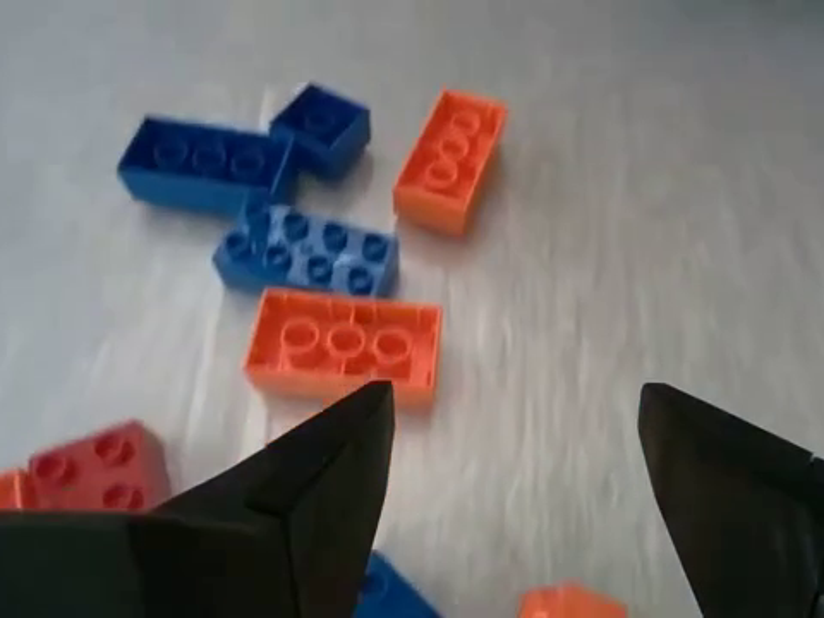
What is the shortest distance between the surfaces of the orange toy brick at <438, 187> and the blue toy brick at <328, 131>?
2.4 centimeters
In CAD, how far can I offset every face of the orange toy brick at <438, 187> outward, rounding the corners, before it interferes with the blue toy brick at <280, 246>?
1.9 centimeters
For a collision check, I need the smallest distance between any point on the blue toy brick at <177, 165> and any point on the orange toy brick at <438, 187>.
4.2 centimeters
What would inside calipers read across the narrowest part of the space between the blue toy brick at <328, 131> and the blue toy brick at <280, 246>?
2.9 centimeters
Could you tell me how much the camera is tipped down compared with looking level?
60 deg
